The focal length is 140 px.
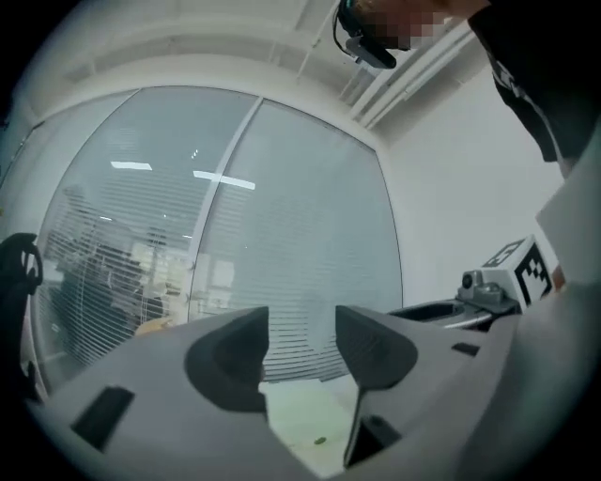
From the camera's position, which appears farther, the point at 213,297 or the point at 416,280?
the point at 416,280

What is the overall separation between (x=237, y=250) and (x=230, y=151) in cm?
46.1

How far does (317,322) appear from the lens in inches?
19.56

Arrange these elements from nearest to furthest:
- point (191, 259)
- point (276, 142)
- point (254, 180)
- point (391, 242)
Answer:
1. point (191, 259)
2. point (254, 180)
3. point (276, 142)
4. point (391, 242)

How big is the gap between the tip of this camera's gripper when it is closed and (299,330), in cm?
45.3

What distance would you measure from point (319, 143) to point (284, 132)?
236mm

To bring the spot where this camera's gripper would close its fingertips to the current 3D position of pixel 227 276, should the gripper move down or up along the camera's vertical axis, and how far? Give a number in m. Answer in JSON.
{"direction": "down", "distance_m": 0.073}

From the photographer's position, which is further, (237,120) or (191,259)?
(237,120)

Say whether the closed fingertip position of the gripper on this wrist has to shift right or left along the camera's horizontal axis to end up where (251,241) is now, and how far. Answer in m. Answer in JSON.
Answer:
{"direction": "left", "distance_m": 0.189}

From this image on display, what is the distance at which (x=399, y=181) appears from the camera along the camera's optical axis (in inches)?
41.12

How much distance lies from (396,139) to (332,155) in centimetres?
97.0

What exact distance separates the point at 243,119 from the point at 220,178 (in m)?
0.456

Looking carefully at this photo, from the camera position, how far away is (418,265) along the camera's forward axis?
0.737m

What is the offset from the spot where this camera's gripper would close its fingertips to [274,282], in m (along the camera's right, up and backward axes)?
(-0.103, -0.102, -0.377)

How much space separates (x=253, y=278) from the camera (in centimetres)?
46.2

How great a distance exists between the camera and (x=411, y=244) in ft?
2.693

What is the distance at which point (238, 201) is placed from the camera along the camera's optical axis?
1.684 feet

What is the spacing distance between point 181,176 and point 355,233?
82.6 centimetres

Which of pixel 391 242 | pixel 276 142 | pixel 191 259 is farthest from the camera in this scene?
pixel 391 242

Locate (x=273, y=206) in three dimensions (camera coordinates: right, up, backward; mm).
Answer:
(-113, 133, -565)

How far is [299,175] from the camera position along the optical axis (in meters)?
0.662

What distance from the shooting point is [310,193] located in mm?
655

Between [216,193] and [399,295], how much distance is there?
1066 mm

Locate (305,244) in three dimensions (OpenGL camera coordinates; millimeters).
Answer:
(17, -24, -571)

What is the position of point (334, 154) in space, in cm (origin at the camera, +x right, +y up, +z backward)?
(21.6, 54.5, -82.5)

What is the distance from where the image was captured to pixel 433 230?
0.728 meters

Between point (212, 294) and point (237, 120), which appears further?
point (237, 120)
